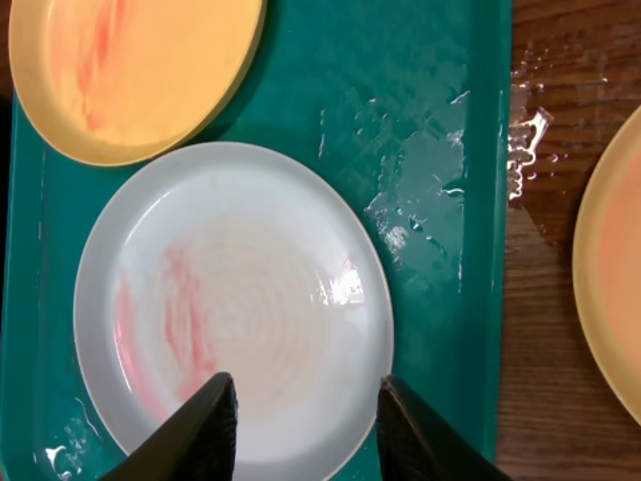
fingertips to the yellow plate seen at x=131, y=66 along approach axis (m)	0.21
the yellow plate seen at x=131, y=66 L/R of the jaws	left
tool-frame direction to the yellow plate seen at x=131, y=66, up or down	up
